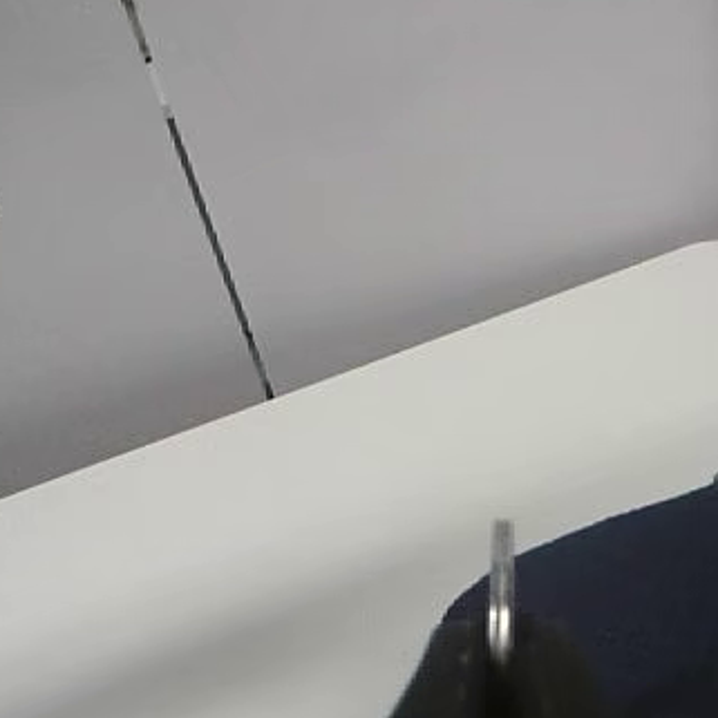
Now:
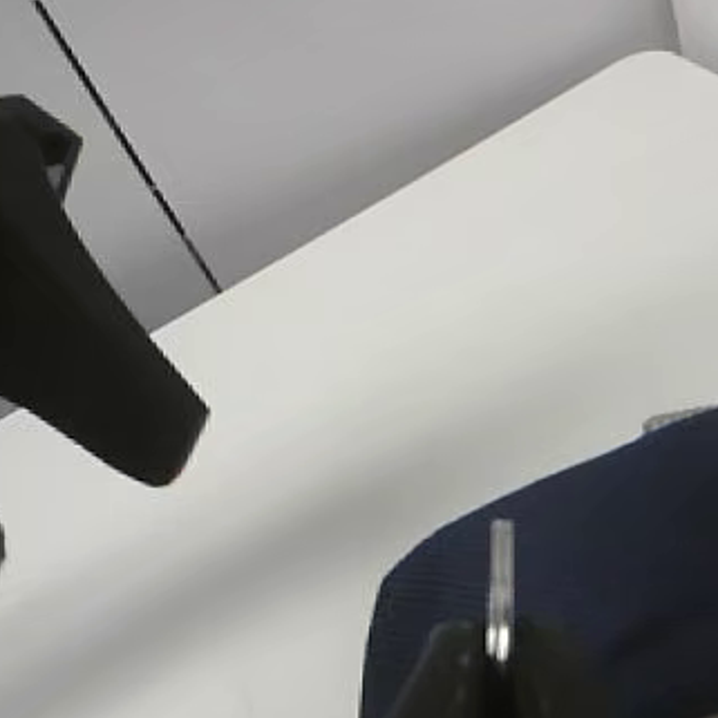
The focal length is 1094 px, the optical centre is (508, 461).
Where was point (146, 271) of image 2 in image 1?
[207, 368]
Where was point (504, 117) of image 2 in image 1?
[572, 280]
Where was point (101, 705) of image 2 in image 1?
out of view
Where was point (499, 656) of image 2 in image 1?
on the gripper
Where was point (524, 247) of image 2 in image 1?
[584, 391]
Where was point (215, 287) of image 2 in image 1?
[269, 394]
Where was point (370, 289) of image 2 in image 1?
[427, 410]
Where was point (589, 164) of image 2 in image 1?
[653, 327]
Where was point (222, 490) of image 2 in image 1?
[255, 575]
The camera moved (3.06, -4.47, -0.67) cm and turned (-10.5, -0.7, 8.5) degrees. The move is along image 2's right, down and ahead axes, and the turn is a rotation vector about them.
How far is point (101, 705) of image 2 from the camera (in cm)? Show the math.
In image 1: out of view, so can't triangulate
Depth ~ 52.6 cm
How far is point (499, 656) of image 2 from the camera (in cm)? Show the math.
In image 1: it moves with the camera, so can't triangulate
Depth ~ 10.6 cm
